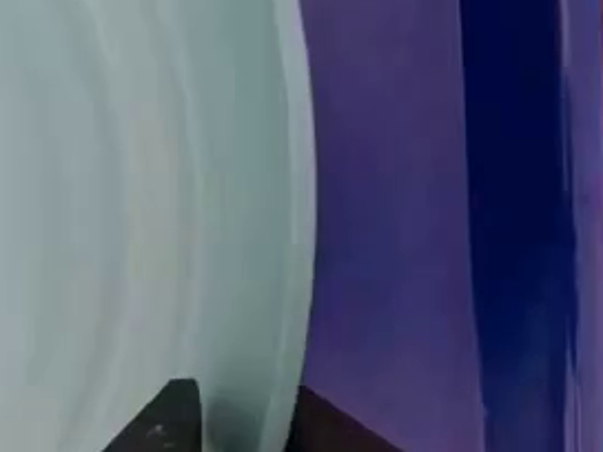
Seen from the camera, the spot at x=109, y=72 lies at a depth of 12.5 centimeters.
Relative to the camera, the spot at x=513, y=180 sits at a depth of 16.4 centimeters.
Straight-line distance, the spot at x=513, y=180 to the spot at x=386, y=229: 2.8 centimeters.
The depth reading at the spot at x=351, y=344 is 16.6 centimeters.
